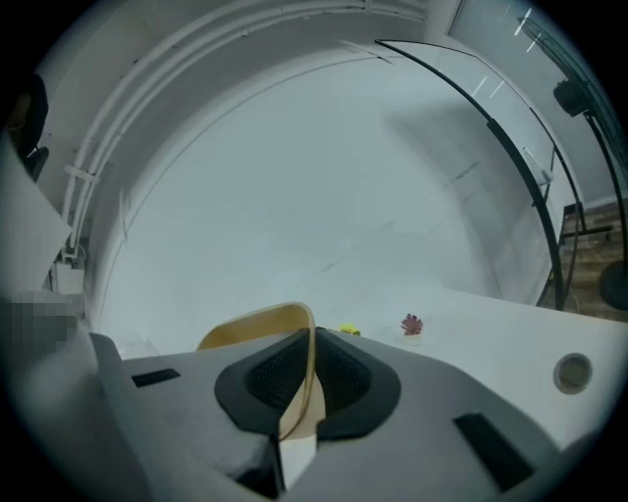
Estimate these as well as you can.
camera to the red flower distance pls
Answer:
About 12.9 inches.
